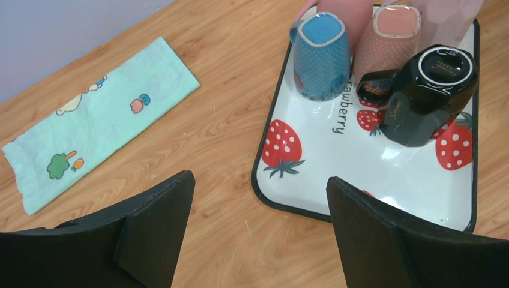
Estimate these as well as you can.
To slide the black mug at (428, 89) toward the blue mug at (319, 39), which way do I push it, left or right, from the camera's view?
Left
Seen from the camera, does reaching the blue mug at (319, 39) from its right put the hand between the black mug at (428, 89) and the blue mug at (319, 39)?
Yes
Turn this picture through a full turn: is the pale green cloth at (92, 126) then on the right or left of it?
Left
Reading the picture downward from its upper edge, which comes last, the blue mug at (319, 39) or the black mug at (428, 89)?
The black mug
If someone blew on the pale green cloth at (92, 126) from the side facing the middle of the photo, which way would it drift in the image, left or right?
Left
